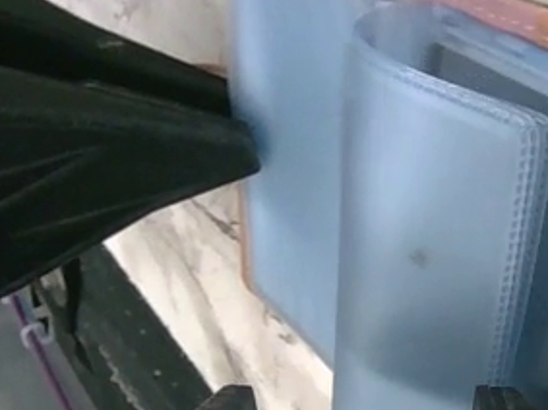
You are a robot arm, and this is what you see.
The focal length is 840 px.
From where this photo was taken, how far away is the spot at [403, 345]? Estimated at 15.6 cm.
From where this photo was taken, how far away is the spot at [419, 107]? Estimated at 14.0 cm.
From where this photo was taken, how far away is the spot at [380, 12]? Estimated at 15.8 cm.
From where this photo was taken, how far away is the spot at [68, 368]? Estimated at 50.9 cm.
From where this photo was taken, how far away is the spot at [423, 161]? Estimated at 14.2 cm.
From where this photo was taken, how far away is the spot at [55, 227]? Estimated at 20.7 cm.
